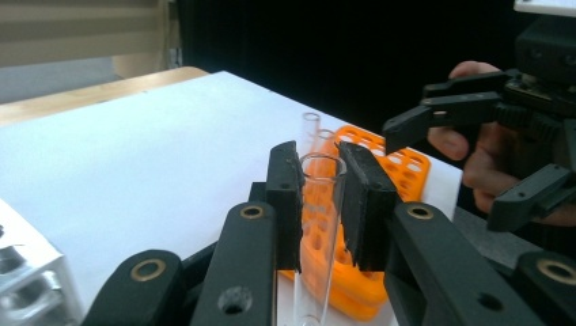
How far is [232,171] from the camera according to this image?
0.364m

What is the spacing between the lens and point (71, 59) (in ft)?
4.738

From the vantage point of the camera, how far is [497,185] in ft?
0.694

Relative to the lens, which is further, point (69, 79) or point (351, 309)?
point (69, 79)

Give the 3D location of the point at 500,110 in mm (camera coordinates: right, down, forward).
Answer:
(140, -34, 192)

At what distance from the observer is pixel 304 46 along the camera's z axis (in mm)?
1206

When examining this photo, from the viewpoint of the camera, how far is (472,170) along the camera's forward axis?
0.221 meters

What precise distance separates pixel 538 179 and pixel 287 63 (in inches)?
48.41

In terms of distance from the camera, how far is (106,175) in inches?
12.52

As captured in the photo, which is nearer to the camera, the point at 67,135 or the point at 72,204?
the point at 72,204

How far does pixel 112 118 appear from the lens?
413 millimetres

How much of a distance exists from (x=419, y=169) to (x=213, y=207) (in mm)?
246

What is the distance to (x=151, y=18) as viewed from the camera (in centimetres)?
164.6

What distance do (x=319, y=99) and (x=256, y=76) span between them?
376 millimetres

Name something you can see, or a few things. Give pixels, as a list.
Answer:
- clear test tube [317, 224]

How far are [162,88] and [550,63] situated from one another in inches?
20.35

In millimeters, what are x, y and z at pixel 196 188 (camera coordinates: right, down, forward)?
(-102, 28, 328)

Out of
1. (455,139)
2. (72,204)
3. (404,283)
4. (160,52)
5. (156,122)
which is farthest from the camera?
(160,52)
